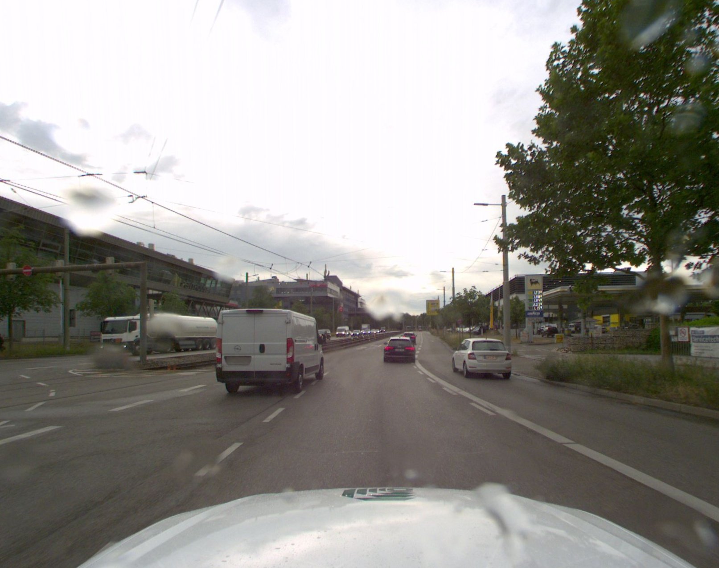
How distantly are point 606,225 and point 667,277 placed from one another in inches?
105

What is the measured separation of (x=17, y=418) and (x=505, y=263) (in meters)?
27.8

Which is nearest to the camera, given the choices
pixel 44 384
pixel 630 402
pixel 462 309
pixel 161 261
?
pixel 630 402

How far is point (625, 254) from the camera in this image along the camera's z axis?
12.4m

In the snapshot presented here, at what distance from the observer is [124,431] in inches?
281

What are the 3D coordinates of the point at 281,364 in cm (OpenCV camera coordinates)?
(-186, 193, 1031)

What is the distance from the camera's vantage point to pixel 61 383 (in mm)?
16001

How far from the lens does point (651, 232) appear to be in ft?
31.7

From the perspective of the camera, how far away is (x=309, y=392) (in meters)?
11.8

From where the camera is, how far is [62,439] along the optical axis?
665cm

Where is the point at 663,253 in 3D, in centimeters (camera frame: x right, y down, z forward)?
(799, -76, 1122)

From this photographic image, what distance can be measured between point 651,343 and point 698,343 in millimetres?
18724

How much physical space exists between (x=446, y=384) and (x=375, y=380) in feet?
8.66

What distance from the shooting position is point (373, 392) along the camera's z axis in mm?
11916

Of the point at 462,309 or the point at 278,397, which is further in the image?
the point at 462,309

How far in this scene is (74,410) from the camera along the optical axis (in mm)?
9566

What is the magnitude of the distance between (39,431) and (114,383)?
8.80 meters

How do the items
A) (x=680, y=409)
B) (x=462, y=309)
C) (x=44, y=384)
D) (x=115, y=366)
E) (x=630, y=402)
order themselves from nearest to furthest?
(x=680, y=409) < (x=630, y=402) < (x=44, y=384) < (x=115, y=366) < (x=462, y=309)

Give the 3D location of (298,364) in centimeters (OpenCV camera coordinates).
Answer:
(-147, 195, 1035)

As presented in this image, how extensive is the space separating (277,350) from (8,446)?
5214 mm

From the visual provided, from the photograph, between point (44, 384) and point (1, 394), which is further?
point (44, 384)

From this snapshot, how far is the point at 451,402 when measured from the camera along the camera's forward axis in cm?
966

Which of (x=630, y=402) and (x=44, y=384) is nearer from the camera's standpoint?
(x=630, y=402)
